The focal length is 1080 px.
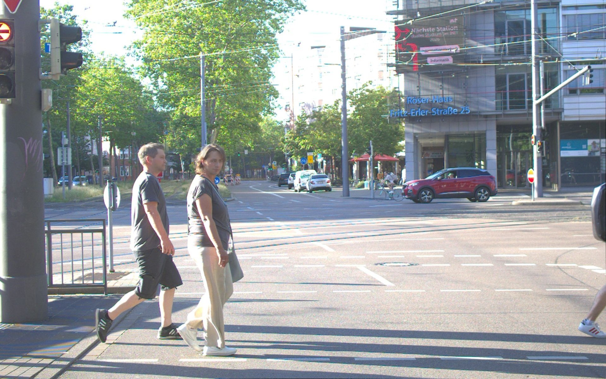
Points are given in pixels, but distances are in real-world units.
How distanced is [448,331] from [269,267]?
7.65 m

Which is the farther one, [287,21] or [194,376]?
[287,21]

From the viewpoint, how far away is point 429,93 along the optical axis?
68174 millimetres

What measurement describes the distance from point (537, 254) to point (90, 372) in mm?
13061

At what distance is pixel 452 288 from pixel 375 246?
785 cm

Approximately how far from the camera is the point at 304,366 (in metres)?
8.71

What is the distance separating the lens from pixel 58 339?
404 inches

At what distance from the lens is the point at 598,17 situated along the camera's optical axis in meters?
63.7

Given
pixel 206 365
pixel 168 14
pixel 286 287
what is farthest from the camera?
pixel 168 14

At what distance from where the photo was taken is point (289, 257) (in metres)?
20.1

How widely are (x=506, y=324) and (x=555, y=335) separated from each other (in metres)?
0.89

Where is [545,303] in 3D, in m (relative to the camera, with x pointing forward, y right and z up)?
(12.82, 2.89, -1.39)

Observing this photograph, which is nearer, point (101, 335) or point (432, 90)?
point (101, 335)

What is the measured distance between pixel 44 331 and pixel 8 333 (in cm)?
38

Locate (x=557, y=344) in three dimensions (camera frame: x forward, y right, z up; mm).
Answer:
(9760, 2314, -1420)

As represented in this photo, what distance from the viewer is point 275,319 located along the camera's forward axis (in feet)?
37.9

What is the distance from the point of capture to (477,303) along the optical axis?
42.1 feet

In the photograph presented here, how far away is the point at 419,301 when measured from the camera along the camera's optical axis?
1297 cm

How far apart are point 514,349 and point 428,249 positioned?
11729 millimetres

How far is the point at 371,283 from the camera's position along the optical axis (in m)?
15.3

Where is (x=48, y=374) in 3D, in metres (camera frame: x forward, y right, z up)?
(8.31, -1.94, -1.44)

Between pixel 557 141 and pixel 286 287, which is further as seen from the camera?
pixel 557 141

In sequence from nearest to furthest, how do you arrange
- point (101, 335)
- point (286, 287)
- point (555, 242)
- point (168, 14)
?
1. point (101, 335)
2. point (286, 287)
3. point (555, 242)
4. point (168, 14)
